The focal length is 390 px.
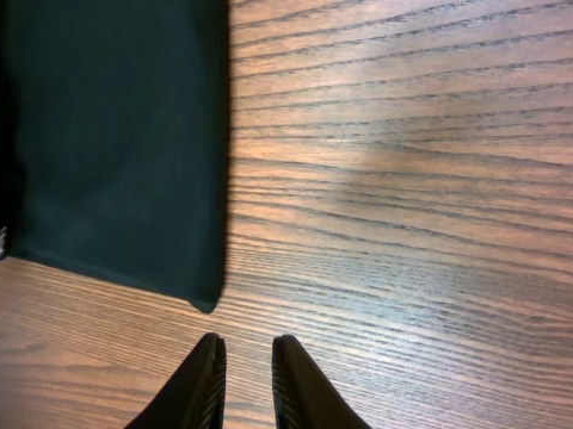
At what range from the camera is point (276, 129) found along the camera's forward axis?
0.593ft

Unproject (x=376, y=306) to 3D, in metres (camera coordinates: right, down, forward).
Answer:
(0.044, 0.045, 0.195)

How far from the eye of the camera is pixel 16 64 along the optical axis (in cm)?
21.1

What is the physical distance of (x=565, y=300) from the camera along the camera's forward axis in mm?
170

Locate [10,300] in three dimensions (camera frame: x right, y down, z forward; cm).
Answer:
(-21.8, 6.8, 28.3)

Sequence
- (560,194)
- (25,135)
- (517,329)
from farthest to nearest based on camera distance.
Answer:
(25,135) → (517,329) → (560,194)

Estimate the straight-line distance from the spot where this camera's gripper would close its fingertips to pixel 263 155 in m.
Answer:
0.112

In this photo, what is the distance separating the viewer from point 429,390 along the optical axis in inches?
7.91

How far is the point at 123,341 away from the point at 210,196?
0.446 feet

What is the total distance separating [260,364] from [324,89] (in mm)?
157

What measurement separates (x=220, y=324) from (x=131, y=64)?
5.97 inches

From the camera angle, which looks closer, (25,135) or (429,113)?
(429,113)

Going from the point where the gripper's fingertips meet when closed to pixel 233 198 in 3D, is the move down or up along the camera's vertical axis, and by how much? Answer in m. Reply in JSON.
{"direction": "up", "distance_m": 0.043}

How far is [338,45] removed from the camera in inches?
6.40

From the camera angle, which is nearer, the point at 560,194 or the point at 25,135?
the point at 560,194

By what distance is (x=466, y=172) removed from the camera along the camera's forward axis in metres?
0.165

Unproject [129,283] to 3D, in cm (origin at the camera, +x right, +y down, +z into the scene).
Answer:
(-10.0, 4.4, 23.7)

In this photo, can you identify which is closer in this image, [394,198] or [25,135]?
[394,198]

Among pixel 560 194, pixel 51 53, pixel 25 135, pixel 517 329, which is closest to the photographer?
pixel 560 194

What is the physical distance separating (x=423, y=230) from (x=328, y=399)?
128 mm

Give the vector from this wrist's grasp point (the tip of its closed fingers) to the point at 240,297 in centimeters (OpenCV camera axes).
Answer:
(-1.6, 1.2, 12.2)

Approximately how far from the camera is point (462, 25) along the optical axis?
0.149 m

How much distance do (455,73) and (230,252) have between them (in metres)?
0.132

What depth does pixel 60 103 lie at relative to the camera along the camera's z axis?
0.209 m

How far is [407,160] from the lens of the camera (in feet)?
0.556

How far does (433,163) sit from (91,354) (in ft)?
0.861

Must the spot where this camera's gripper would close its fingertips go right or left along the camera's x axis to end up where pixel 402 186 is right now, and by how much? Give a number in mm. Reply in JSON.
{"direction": "right", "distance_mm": 60}
